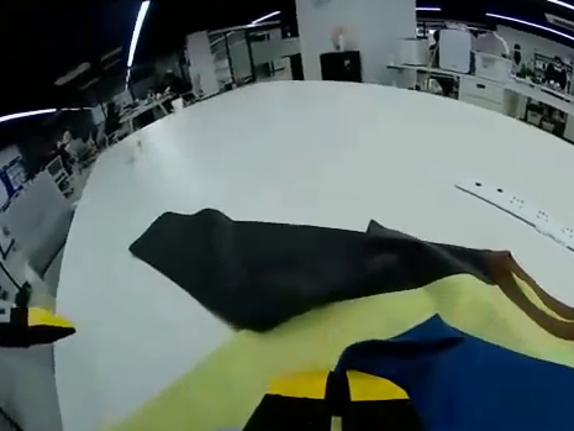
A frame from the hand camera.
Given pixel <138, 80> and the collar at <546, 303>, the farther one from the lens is pixel <138, 80>.
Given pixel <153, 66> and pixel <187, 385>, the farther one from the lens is pixel <153, 66>.
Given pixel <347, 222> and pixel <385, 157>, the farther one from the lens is pixel <385, 157>.
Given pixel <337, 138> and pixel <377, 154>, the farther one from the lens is pixel <337, 138>.
